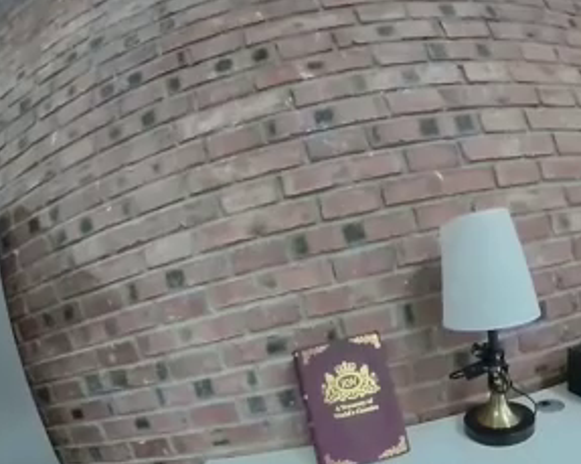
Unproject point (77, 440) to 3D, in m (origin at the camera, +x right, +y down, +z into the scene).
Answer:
(-0.555, 0.484, 0.559)

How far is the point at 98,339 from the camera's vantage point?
591mm

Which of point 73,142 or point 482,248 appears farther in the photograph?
point 73,142

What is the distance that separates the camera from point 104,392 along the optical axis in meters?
0.572

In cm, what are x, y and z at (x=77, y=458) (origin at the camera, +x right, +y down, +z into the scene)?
(-57.2, 54.1, 55.2)

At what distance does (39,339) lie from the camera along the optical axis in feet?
1.993

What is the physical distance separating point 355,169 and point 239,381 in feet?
1.553

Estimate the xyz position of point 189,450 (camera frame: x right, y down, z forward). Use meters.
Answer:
(-0.233, 0.463, 0.534)

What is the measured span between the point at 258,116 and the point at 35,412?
2.673 feet

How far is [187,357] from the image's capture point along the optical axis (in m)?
0.567

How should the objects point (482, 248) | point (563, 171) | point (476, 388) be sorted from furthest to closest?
point (563, 171) → point (476, 388) → point (482, 248)

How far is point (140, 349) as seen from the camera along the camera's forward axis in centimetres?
57.9

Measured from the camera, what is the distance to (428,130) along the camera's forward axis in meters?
0.593

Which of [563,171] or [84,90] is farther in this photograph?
[84,90]

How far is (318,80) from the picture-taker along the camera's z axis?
2.056ft

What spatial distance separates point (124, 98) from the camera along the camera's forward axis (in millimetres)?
666

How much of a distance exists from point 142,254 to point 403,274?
0.524 m

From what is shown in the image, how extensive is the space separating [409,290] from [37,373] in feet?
2.990

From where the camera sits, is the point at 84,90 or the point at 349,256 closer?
the point at 349,256

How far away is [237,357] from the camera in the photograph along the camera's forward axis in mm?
558

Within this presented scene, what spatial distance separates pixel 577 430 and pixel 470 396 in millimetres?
222

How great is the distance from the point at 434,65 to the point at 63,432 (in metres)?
1.223

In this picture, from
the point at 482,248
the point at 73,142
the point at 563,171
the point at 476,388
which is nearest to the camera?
the point at 482,248
